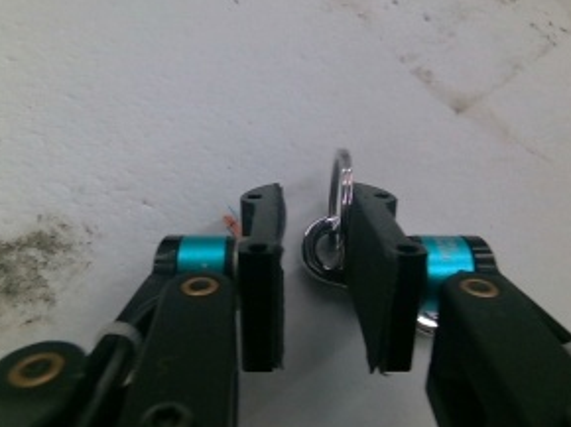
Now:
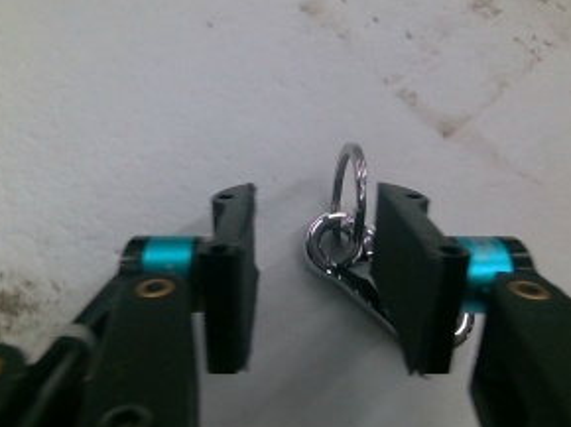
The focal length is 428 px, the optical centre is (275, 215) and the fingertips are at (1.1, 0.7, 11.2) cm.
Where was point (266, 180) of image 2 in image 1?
[287, 144]
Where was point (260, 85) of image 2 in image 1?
[283, 58]
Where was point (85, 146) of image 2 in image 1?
[118, 107]
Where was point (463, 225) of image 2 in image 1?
[471, 196]
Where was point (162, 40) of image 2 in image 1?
[191, 13]
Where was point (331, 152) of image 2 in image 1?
[347, 123]
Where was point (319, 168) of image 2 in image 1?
[336, 136]
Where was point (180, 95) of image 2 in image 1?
[207, 64]
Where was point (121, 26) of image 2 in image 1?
[153, 0]
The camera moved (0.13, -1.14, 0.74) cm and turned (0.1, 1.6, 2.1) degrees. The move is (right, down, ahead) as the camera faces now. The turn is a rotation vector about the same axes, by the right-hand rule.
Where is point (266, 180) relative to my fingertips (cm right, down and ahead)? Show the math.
In image 1: (287, 144)
Lens distortion: small
Without the rotation = (287, 144) rotated by (-0.1, -1.6, -2.1) degrees = (272, 145)
Shift in y = 145 - 180 = -35 px
Pixels from centre = 145 - 215 = -70 px
Depth = (focal length * move down - pixels from centre * move ahead) / shift = (428 * (-1.14) - (-70) * 0.74) / (-35) = (-487.92 - (-51.8)) / (-35) = -436.12 / (-35) = 12.5 cm
Right of the camera = (x - centre x) * depth / focal length = (266 - 275) * 12.5 / 428 = -0.3 cm
Down from the camera = (y - centre y) * depth / focal length = (180 - 215) * 12.5 / 428 = -1.0 cm
From the fingertips = (right, down, depth) - fingertips = (-0.3, -1.0, 12.5) - (1.1, 0.7, 11.2) = (-1.4, -1.7, 1.3) cm
Between the fingers? no
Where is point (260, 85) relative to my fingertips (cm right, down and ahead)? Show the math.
In image 1: (283, 58)
Lens distortion: small
Without the rotation = (283, 58) rotated by (-0.1, -1.6, -2.1) degrees = (265, 59)
Shift in y = 59 - 85 = -26 px
Pixels from centre = 59 - 215 = -156 px
Depth = (focal length * move down - pixels from centre * move ahead) / shift = (428 * (-1.14) - (-156) * 0.74) / (-26) = (-487.92 - (-115.44)) / (-26) = -372.48 / (-26) = 14.3 cm
Right of the camera = (x - centre x) * depth / focal length = (260 - 275) * 14.3 / 428 = -0.5 cm
Down from the camera = (y - centre y) * depth / focal length = (85 - 215) * 14.3 / 428 = -4.3 cm
From the fingertips = (right, down, depth) - fingertips = (-0.5, -4.3, 14.3) - (1.1, 0.7, 11.2) = (-1.6, -5.0, 3.1) cm
Between the fingers? no
